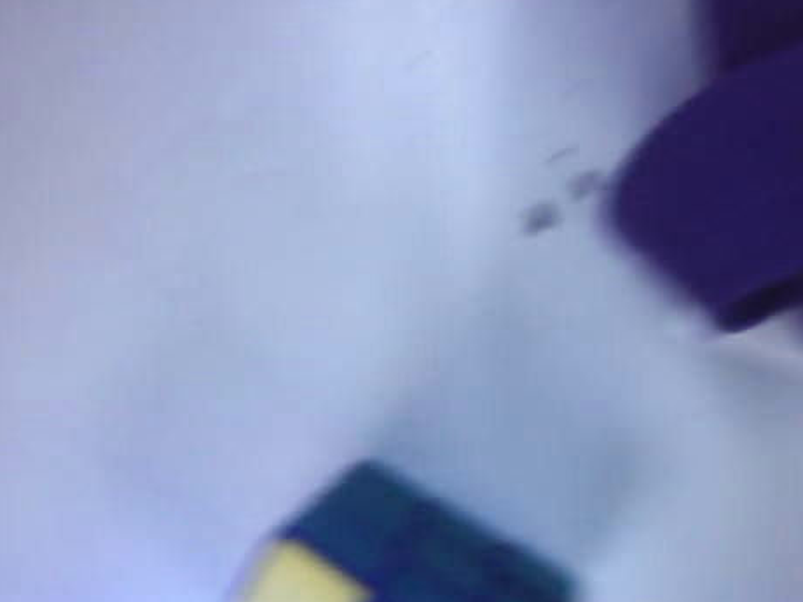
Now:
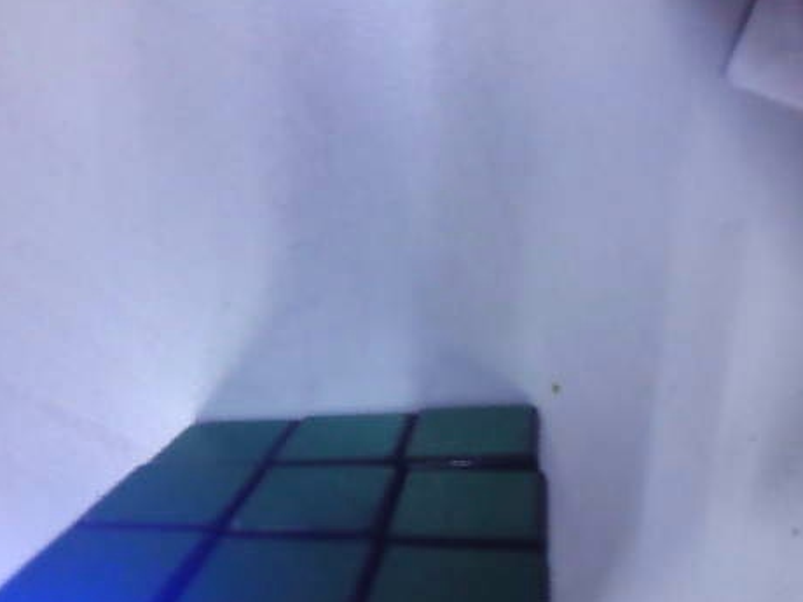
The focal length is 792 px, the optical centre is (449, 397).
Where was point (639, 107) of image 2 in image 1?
[643, 332]
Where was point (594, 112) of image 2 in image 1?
[614, 336]
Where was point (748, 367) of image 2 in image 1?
[731, 502]
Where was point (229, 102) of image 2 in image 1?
[384, 330]
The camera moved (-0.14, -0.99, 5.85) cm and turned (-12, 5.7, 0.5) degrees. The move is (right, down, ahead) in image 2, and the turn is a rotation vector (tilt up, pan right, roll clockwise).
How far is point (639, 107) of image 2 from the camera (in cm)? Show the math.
In image 1: (643, 332)
Lens distortion: small
With the camera's turn undone = (643, 332) rotated by (12, -5.7, -0.5) degrees = (566, 161)
Shift in x = 566 − 639 = -73 px
Pixels from centre = 566 − 449 = 117 px
Depth = (focal length × move right − pixels from centre × move ahead) ÷ shift = (792 × (-0.14) − 117 × 5.85) ÷ (-73) = (-110.88 − 684.45) ÷ (-73) = -795.33 ÷ (-73) = 10.9 cm
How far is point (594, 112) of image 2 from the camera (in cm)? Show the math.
In image 1: (614, 336)
Lens distortion: small
With the camera's turn undone = (614, 336) rotated by (12, -5.7, -0.5) degrees = (536, 165)
Shift in x = 536 − 594 = -58 px
Pixels from centre = 536 − 449 = 87 px
Depth = (focal length × move right − pixels from centre × move ahead) ÷ shift = (792 × (-0.14) − 87 × 5.85) ÷ (-58) = (-110.88 − 508.95) ÷ (-58) = -619.83 ÷ (-58) = 10.7 cm
